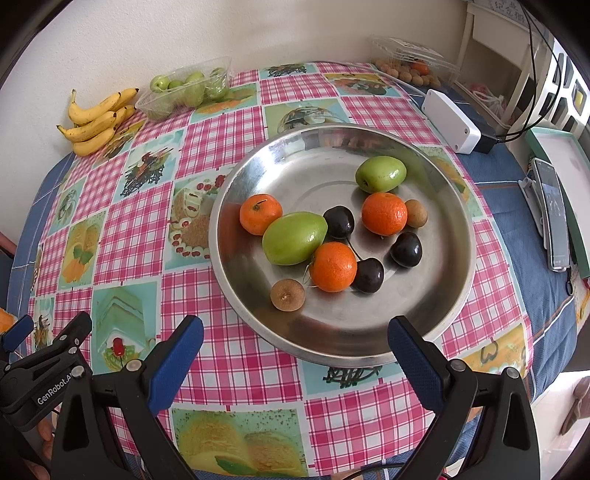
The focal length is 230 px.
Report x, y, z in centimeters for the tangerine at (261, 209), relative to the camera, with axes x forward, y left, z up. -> (18.3, 2.7, 3.7)
